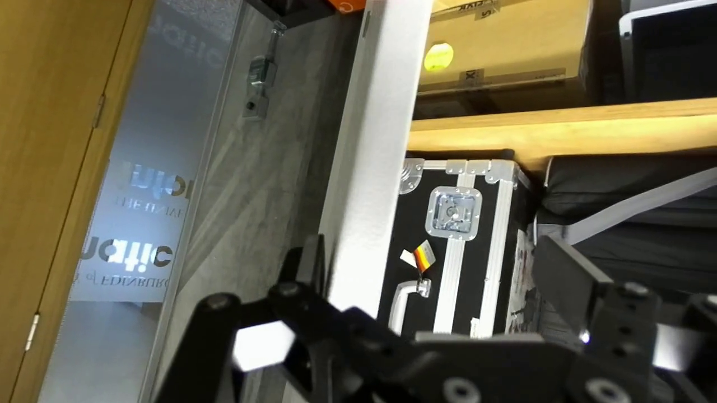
Operator: Camera distance of point (312, 158) in centimeters?
Robot: 123.0
Operator: Could you estimate how far point (169, 143) is from the camera in centimeters?
Robot: 145.4
Operator: In this picture, how far from the camera is point (670, 81) in centimeters?
Robot: 67.1
Operator: From where this photo was taken, how far away is point (327, 92) in centimeters?
Robot: 125.7
Operator: Guess how far point (462, 244) is from the lens. (Unit: centimeters)
Robot: 71.3
Operator: I'd like the distance from the camera to point (508, 223). (Unit: centimeters)
Robot: 69.6
